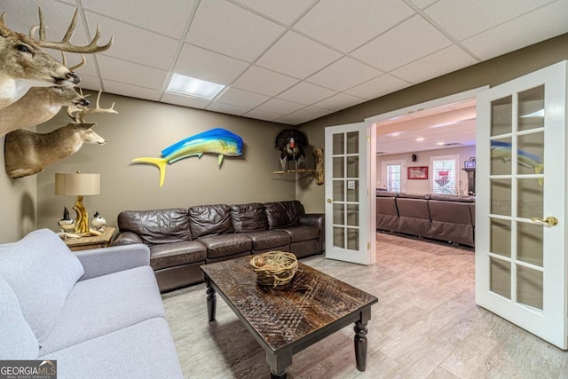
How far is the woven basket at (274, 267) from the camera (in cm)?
156.5
